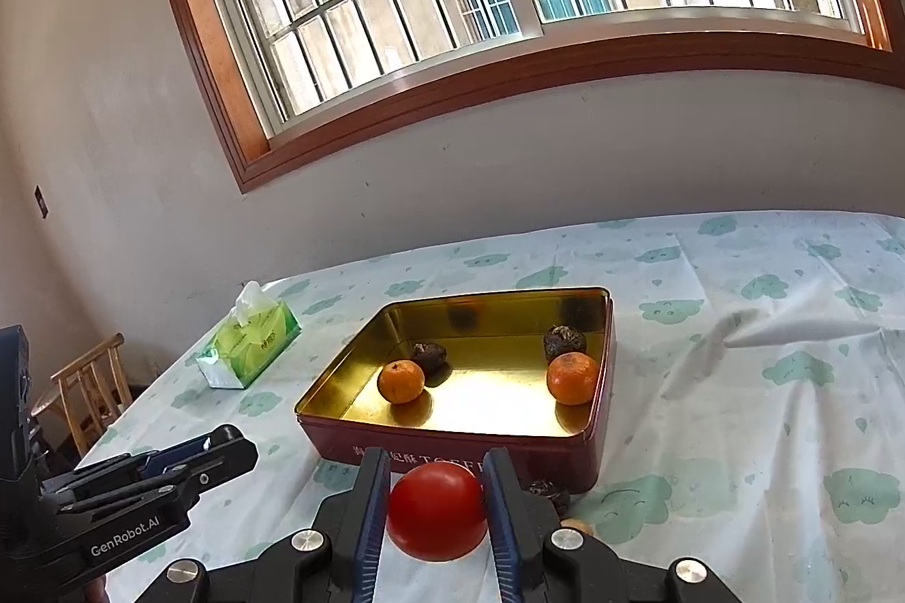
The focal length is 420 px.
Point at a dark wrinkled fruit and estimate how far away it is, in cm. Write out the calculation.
Location: (560, 341)
Edge pixels: (543, 347), (583, 335)
Size in pixels = √((583 − 543)² + (347 − 335)²) = 42 px
Actual size ≈ 3.6 cm
Depth = focal length × actual size ÷ size in pixels = 420 × 3.6 ÷ 42 = 36.0 cm
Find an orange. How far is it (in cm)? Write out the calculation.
Location: (572, 374)
Edge pixels: (572, 352), (572, 405)
Size in pixels = 405 − 352 = 53 px
Actual size ≈ 3.9 cm
Depth = focal length × actual size ÷ size in pixels = 420 × 3.9 ÷ 53 = 30.9 cm
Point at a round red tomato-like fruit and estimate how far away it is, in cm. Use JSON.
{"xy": [435, 507], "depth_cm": 10.9}
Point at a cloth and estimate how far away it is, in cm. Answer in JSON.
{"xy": [776, 374], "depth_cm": 24.7}
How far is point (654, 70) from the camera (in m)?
0.481
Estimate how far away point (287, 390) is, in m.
0.466
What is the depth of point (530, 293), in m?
0.372
